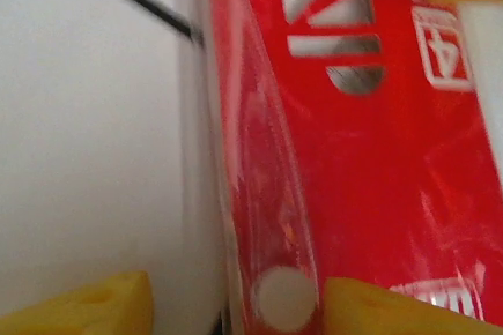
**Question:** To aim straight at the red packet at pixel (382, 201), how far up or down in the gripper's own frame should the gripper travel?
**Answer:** Around 1.0 cm up, I think.

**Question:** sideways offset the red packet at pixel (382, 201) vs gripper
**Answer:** 3.5 cm to the right or so.

